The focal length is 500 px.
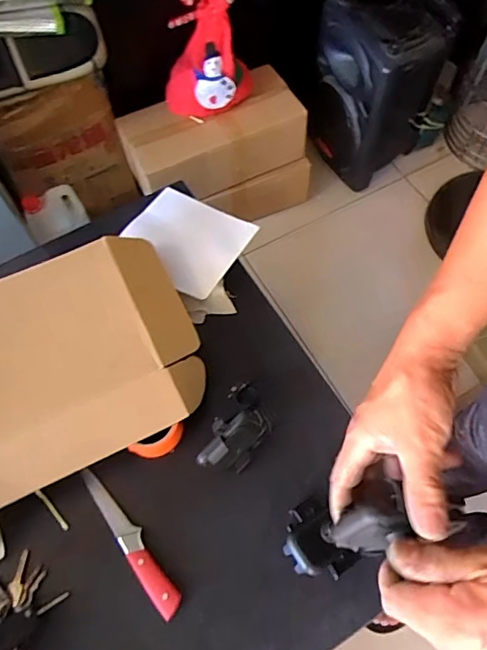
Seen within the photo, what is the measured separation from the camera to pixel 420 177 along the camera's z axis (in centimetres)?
159.0

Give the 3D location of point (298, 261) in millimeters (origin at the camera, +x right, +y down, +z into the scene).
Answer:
(167, -191, 1506)

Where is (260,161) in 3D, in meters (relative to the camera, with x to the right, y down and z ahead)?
(0.047, -0.439, 1.356)

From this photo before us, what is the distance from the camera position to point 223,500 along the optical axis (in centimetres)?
70.5

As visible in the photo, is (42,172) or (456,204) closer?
(42,172)

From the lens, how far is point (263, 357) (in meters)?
0.825

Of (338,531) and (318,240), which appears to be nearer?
(338,531)

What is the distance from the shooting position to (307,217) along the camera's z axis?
4.967 feet

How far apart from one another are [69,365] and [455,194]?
1.301 meters

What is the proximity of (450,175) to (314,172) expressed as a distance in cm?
46.5

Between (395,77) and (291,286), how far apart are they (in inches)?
23.92

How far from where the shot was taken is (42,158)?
4.030 feet

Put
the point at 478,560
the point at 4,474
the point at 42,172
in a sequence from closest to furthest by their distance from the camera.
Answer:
the point at 478,560 → the point at 4,474 → the point at 42,172

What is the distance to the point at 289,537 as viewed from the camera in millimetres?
643

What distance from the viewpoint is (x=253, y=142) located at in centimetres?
130.1

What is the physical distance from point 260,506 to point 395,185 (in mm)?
1201

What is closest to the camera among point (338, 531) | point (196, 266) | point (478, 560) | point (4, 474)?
point (478, 560)

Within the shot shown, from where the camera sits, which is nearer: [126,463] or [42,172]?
[126,463]

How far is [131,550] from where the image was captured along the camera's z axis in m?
0.669

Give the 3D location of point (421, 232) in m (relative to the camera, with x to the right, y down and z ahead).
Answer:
(0.573, -0.296, 1.605)

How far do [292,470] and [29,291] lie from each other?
485mm

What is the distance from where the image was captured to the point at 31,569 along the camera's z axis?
67.3 cm

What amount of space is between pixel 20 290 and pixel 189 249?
0.281 meters
